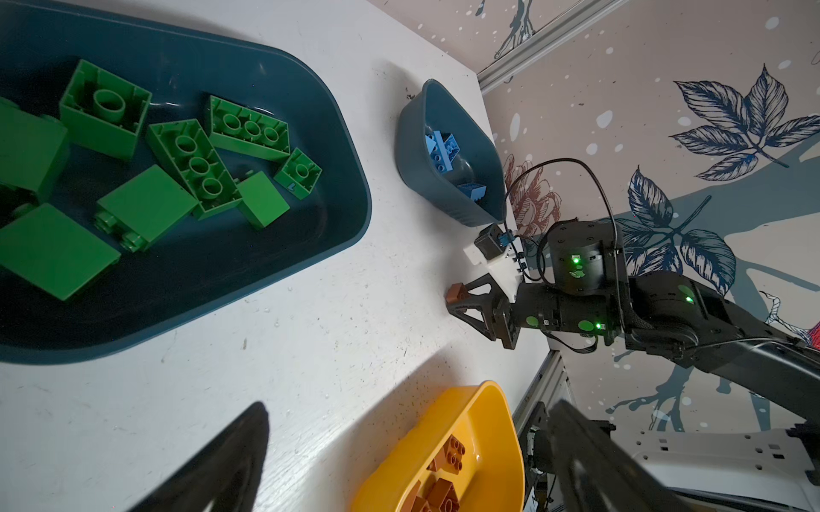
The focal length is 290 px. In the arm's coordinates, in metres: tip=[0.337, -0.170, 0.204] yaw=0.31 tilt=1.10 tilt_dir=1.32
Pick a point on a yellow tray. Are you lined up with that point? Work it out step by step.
Yellow tray: at (485, 411)
Going straight down, the gripper lands at: (218, 393)
Error right in the picture: about 0.330 m
Error up in the picture: about -0.033 m
Picture right, in the arm's axes = (cos(yaw), sin(yaw)) = (cos(0.31), sin(0.31)) = (0.952, 0.305)
Picture up, in the arm's axes = (-sin(yaw), cos(yaw)) = (-0.305, 0.952)
Move = error right * picture right + error up * picture up = 0.330 * (0.952, 0.305) + (-0.033) * (-0.305, 0.952) = (0.324, 0.069) m
Target = tip + move = (0.337, -0.170) + (0.324, 0.069) = (0.661, -0.101) m
Distance to move = sqrt(0.324^2 + 0.069^2) = 0.331 m
Lined up (within 0.02 m)? 0.331 >= 0.02, so no
